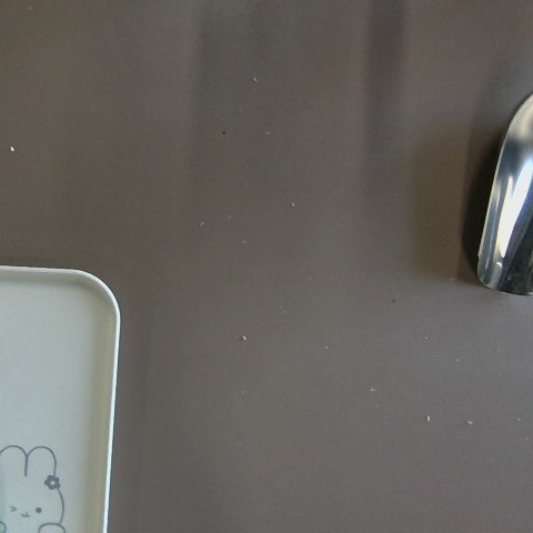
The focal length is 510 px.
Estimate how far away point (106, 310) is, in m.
0.35
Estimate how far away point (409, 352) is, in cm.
35.4
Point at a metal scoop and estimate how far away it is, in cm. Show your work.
Location: (513, 247)
Endpoints: (511, 121), (511, 292)
Span in pixels = 292 - 121 = 171 px
Physical span ≈ 11.2 cm
Distance from the camera = focal length · physical span / span in pixels = 510 · 11.2 / 171 = 33.4 cm
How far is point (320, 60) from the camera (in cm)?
36.3
